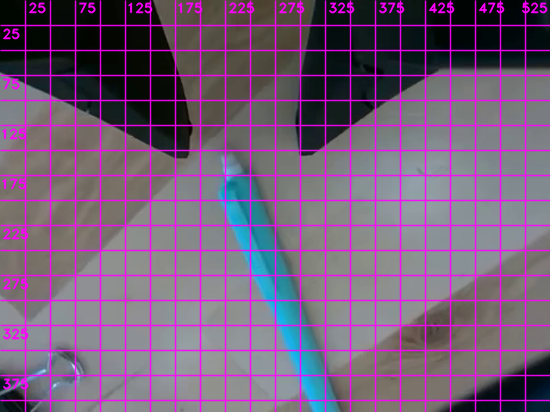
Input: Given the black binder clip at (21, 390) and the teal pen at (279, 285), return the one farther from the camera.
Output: The black binder clip.
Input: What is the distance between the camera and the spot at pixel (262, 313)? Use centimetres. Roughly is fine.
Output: 13 centimeters.
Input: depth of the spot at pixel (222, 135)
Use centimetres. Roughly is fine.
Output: 11 centimeters.
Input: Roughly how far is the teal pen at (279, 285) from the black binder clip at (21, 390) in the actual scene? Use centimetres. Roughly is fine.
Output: 13 centimeters.
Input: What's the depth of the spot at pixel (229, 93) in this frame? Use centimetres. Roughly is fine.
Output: 11 centimeters.
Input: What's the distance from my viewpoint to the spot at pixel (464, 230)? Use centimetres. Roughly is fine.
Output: 11 centimeters.
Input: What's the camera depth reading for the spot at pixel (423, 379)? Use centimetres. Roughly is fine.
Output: 13 centimeters.
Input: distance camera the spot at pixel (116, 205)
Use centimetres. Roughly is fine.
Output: 13 centimeters.
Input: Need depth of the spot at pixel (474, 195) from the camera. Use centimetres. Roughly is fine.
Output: 11 centimeters.
